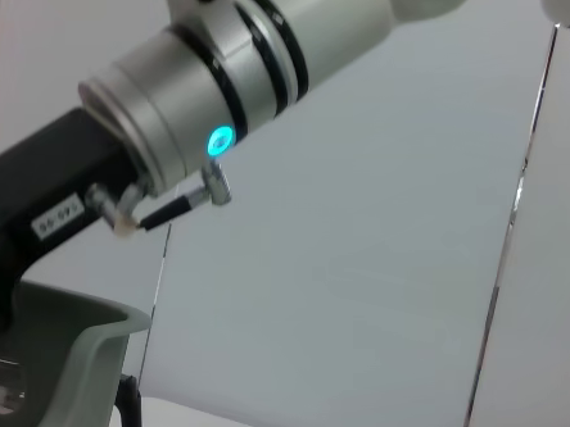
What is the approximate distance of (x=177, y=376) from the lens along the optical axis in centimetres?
92.8

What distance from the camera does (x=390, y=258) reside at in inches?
34.08

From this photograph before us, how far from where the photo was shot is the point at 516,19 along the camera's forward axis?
0.847 metres

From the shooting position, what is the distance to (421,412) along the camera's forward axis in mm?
844

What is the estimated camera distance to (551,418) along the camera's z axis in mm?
810

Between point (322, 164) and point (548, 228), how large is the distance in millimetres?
251

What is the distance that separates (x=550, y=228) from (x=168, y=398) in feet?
1.554

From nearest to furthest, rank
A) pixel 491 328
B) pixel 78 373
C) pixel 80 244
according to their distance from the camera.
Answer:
pixel 78 373 → pixel 491 328 → pixel 80 244

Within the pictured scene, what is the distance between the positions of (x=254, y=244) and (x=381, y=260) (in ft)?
0.492

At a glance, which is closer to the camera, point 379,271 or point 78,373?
point 78,373

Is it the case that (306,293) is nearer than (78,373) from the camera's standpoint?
No

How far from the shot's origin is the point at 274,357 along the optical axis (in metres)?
0.895

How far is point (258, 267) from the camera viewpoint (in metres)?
0.908

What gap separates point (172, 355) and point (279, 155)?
0.892 ft

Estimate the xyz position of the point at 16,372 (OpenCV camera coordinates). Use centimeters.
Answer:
(-18.0, 10.7, 51.7)

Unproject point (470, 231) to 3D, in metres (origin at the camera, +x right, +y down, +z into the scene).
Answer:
(0.198, 0.020, 0.844)

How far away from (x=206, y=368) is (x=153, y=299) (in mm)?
107

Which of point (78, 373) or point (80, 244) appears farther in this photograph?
point (80, 244)

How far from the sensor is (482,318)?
83.4cm

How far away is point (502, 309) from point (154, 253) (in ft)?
1.336

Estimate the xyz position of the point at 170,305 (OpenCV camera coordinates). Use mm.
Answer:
(-139, 112, 936)

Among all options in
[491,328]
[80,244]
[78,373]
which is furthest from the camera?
[80,244]

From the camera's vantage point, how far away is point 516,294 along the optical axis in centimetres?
82.7
